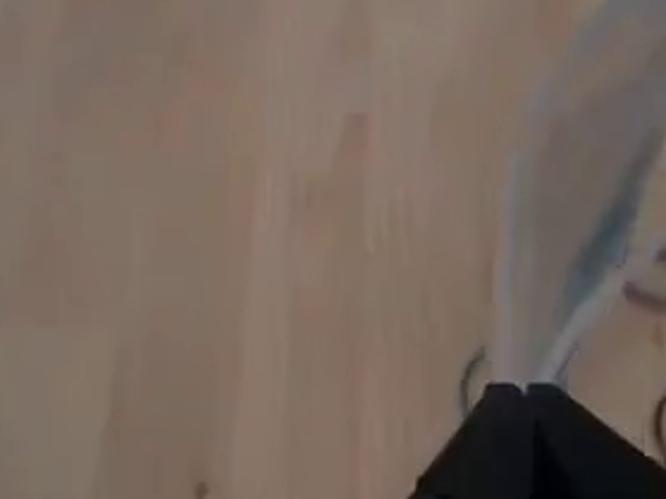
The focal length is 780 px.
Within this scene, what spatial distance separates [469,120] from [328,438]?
145 millimetres

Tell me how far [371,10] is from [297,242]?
0.119 meters

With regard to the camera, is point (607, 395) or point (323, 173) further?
point (323, 173)

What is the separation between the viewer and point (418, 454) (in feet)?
0.873

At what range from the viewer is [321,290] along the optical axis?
11.59 inches

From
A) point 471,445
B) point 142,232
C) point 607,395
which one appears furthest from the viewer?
point 142,232

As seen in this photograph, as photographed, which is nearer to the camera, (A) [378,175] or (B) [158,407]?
(B) [158,407]

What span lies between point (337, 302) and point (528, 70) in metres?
0.138

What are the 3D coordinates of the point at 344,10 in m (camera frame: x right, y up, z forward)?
(0.007, 0.107, 0.353)

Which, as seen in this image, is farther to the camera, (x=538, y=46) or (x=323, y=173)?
(x=538, y=46)

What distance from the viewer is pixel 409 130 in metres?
0.325

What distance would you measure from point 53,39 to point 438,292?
19.5cm

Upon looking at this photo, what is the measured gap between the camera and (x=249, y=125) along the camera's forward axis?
32.8 centimetres

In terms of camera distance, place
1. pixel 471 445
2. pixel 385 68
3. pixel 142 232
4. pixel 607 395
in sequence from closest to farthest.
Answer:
pixel 471 445, pixel 607 395, pixel 142 232, pixel 385 68

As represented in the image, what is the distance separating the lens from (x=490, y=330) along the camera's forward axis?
0.285 metres

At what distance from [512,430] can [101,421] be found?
21.8 cm

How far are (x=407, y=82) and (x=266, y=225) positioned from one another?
3.52 inches

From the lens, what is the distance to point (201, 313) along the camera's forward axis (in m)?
0.292

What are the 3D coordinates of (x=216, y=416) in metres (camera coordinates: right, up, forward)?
(-0.039, -0.058, 0.276)

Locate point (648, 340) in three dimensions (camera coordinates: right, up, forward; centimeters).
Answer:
(12.1, -3.5, 28.0)

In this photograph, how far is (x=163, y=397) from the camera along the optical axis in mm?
279

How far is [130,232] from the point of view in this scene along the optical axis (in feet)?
1.010

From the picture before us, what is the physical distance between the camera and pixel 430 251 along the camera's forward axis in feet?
0.984
